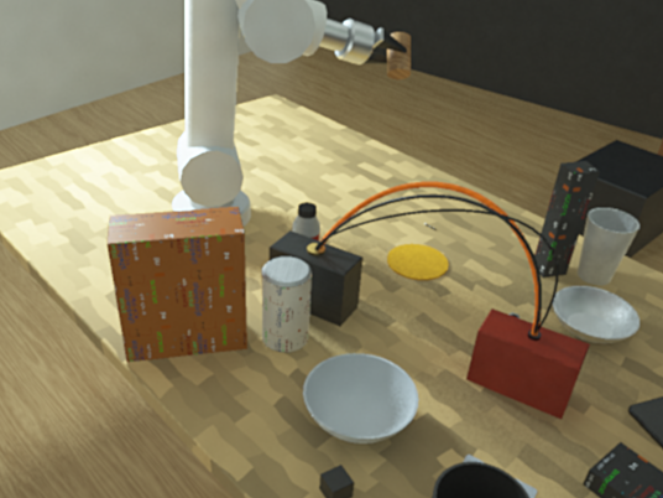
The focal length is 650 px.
Q1. Check which of the cube at [337, 486] and the cup at [605, 244] is farther from the camera.
A1. cup

Q2. Which one is farther, camera-wise: the spot at [536, 476] or the spot at [106, 283]?
A2. spot at [106, 283]

Q3. what depth is the spot at [283, 102] at
In centimeters, please. Number only.
A3. 168.0

Q4. Can you estimate how far the cup at [605, 244] is from the bowl at [595, 315]? In centimeters, please. Number only.
A4. 11.4

Q5. Not the pixel distance, the real one: how far is the spot at [106, 283] from the cube at [337, 486]? In centimeters, please. Number only.
A5. 51.8

Q6. How far does the camera sit from the bowl at [595, 315]? In centimeters, please. Number only.
A6. 100.7

